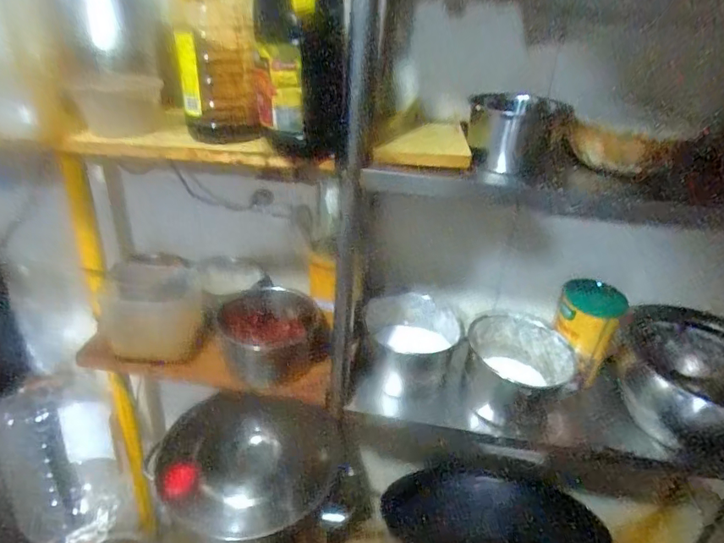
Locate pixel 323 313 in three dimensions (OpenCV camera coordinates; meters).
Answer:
(-0.072, 0.078, 0.897)

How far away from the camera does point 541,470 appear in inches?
41.04

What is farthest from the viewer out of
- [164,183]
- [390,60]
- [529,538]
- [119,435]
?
[119,435]

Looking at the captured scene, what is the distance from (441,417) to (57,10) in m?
0.767

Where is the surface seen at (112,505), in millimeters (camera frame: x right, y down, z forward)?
(-561, 525, 1079)

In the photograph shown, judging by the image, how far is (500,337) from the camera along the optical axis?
0.901m

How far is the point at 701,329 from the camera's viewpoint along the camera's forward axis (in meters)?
0.834

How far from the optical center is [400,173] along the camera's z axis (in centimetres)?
63.8

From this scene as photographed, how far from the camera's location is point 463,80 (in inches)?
33.48

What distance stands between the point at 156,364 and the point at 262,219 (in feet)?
1.120

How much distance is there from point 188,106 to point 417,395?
1.872 feet

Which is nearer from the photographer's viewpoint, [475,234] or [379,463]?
[475,234]

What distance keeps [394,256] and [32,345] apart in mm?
871

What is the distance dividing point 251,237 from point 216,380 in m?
0.337

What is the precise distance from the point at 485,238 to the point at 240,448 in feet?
2.145

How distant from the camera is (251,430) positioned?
1025 mm

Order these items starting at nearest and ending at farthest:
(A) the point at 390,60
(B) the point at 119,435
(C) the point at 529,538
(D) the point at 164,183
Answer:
(A) the point at 390,60
(D) the point at 164,183
(C) the point at 529,538
(B) the point at 119,435

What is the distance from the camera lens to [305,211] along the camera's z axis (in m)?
0.943

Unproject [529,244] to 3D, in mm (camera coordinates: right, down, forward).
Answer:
(293, -48, 837)

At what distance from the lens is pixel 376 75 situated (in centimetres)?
82.2

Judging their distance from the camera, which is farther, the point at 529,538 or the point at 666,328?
the point at 529,538

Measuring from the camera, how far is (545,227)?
0.806 meters

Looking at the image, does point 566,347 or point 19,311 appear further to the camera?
point 19,311
